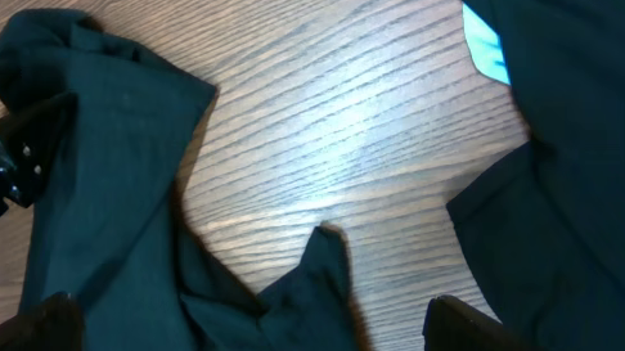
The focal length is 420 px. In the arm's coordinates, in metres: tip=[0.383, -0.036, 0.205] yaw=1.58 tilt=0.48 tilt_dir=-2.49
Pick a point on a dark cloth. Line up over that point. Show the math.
Dark cloth: at (560, 215)
Spot straight below the gripper: (342, 197)
Gap right in the image ~ 0.130 m
Gap up in the image ~ -0.004 m
Image right, in the arm's axes = (cos(yaw), sin(yaw)) = (cos(1.58), sin(1.58)) = (-0.009, 1.000)
Image up, in the arm's axes = (-sin(yaw), cos(yaw)) = (-1.000, -0.009)
Move = gap right * image right + gap up * image up = 0.130 * (-0.009, 1.000) + (-0.004) * (-1.000, -0.009) = (0.003, 0.130) m
Target = tip + move = (0.383, -0.036) + (0.003, 0.130) = (0.386, 0.094) m
Length of the move = sqrt(0.003**2 + 0.130**2) = 0.130 m
Lined up before the move (within 0.02 m)? 0.130 >= 0.02, so no
